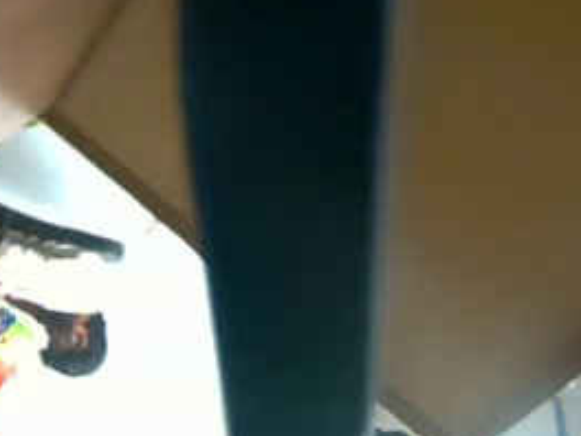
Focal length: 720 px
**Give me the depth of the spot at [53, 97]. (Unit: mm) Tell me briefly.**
It's roughly 938 millimetres from the lens.

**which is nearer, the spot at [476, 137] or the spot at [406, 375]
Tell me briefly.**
Looks like the spot at [476, 137].

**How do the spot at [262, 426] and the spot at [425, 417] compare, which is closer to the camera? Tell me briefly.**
The spot at [262, 426] is the nearer one.

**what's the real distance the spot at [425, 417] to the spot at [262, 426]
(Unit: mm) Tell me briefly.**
About 1062 millimetres.

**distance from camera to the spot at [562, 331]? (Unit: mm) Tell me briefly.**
963 millimetres from the camera.

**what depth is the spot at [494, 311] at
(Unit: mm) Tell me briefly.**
Roughly 970 millimetres from the viewpoint.

